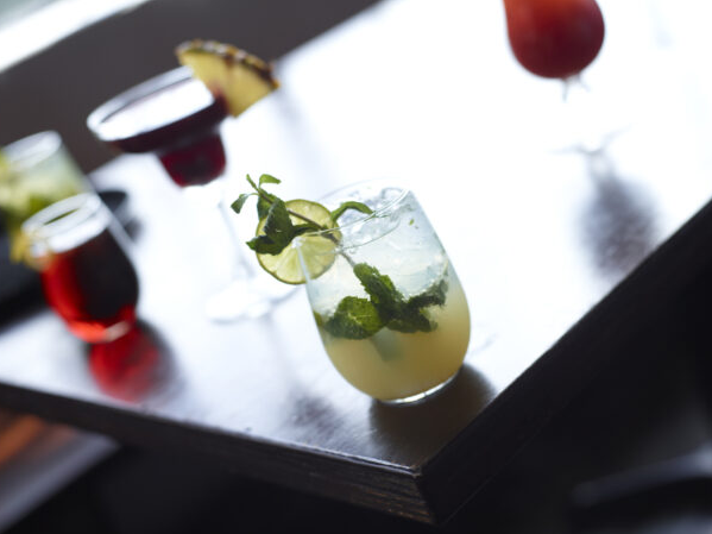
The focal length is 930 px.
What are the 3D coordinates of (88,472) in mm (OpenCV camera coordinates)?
(-459, 353, 1591)

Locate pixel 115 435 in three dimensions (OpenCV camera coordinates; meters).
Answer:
(-0.25, 0.18, 0.98)

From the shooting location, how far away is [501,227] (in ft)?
3.01

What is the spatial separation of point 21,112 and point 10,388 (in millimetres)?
2076

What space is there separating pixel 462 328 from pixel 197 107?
0.51m

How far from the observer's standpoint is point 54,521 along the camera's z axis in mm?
1523

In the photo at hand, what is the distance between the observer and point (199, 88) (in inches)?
44.4

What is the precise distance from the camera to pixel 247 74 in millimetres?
1031

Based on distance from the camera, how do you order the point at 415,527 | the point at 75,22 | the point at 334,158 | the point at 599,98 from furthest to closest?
the point at 75,22 → the point at 415,527 → the point at 334,158 → the point at 599,98

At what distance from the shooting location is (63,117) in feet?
10.1

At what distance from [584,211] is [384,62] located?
0.96 m

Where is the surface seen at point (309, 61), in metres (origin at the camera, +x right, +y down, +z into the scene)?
(-0.10, -0.44, 1.98)

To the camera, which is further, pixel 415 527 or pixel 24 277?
pixel 415 527

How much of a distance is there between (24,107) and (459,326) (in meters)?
2.68

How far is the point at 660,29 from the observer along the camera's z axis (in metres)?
1.24

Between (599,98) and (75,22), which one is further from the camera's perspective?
(75,22)

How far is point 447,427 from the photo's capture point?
640 millimetres

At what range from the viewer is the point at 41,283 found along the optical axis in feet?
4.58

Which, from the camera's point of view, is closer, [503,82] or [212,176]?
[212,176]

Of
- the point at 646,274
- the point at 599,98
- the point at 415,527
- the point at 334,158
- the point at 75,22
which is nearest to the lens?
the point at 646,274

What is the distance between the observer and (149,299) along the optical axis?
117cm

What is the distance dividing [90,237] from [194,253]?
7.3 inches

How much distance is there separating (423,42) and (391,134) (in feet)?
1.75
